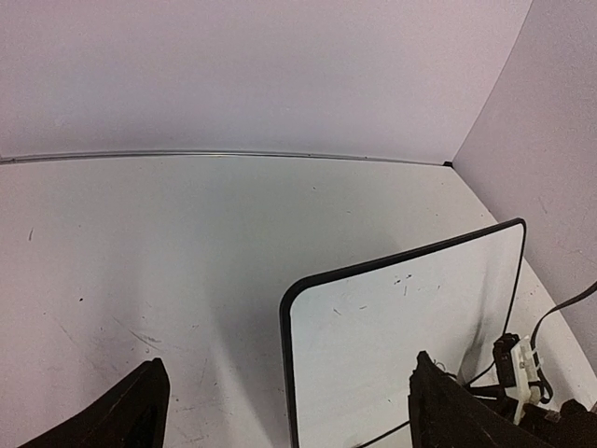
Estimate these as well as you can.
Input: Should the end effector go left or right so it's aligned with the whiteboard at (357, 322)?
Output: right
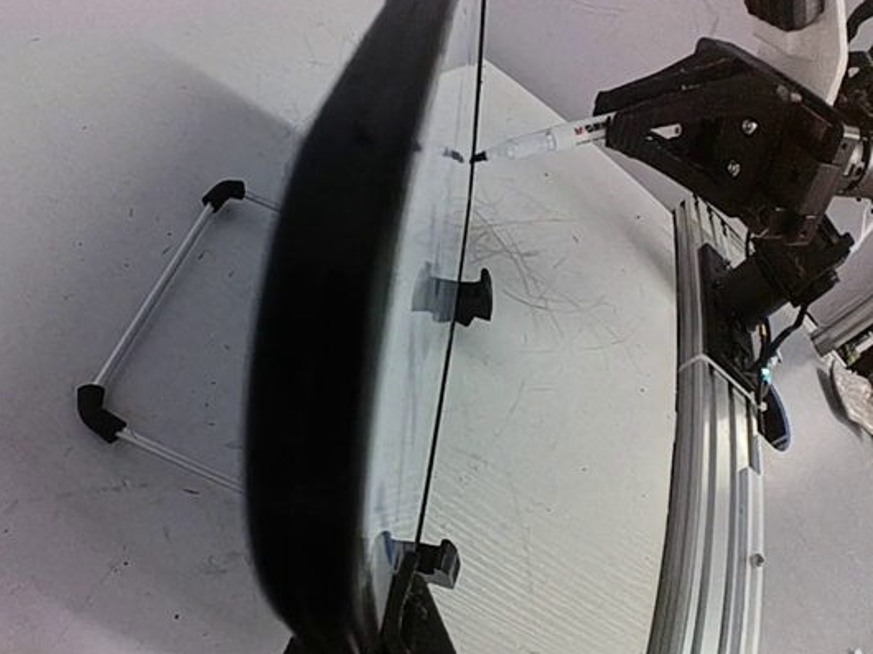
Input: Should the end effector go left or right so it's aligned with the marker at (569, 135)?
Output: right
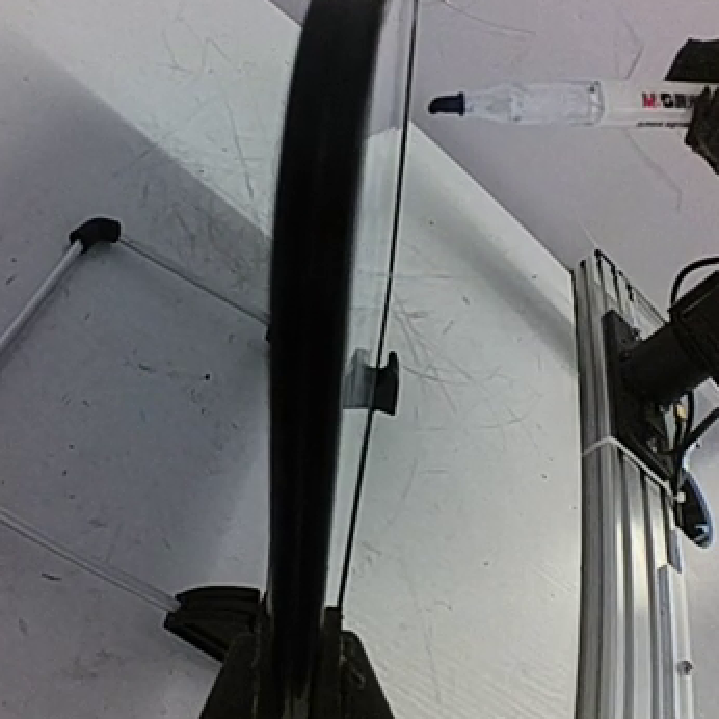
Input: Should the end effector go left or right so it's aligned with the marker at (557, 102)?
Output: right
